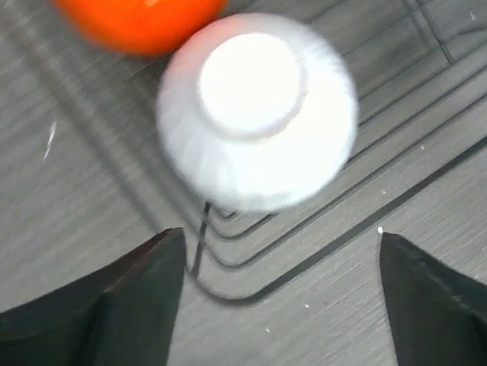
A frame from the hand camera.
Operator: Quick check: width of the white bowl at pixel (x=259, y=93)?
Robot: I'd say 0.106m.
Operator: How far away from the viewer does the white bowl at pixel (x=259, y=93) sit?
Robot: That's 0.222m.
